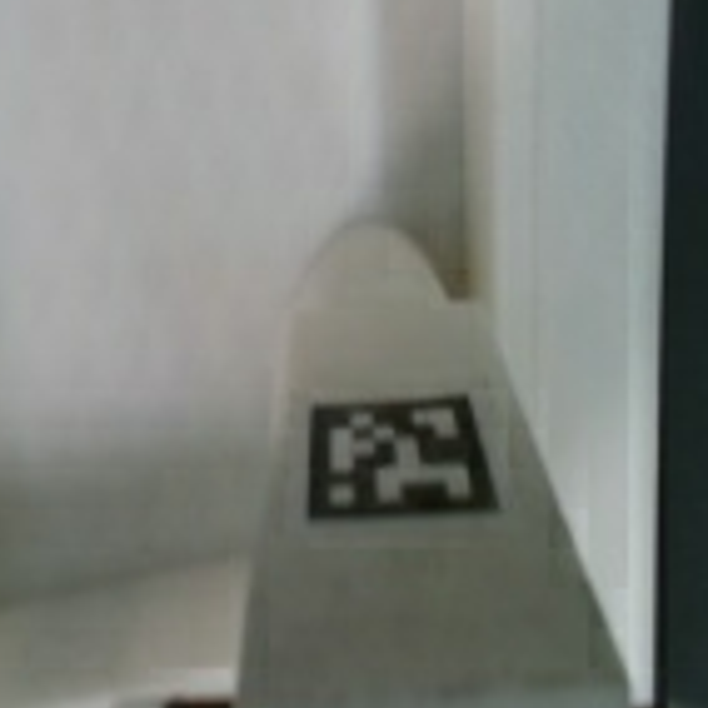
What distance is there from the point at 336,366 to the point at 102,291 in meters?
0.07

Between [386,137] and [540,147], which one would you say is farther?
[386,137]

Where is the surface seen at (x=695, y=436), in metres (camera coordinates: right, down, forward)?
(0.070, 0.010, 0.163)

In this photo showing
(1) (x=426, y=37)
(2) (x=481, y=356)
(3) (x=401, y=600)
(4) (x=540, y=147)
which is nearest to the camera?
(3) (x=401, y=600)

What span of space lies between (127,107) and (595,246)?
0.08m

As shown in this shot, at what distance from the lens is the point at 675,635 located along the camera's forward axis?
6.70 inches

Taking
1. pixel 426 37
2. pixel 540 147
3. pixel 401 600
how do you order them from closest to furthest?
pixel 401 600, pixel 540 147, pixel 426 37

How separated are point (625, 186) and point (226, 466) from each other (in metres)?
0.08

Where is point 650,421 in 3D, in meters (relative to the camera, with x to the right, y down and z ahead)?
(0.050, 0.006, 0.133)

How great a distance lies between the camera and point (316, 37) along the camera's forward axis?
142mm

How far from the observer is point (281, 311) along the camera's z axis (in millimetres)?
150

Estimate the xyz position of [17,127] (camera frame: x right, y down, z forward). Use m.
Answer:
(-0.060, -0.023, 0.140)

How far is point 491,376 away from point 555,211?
0.04 metres

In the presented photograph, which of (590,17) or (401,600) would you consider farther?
(590,17)

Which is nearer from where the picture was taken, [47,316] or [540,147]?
[540,147]

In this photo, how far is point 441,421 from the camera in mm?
90

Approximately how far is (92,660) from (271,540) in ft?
0.28

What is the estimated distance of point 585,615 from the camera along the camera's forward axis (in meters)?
0.07

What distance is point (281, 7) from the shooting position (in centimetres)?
14.0

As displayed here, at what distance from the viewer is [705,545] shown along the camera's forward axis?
167 millimetres

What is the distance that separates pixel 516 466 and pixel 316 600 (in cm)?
2.5

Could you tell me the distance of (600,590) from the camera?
0.14 meters

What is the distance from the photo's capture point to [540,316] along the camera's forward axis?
0.13 metres
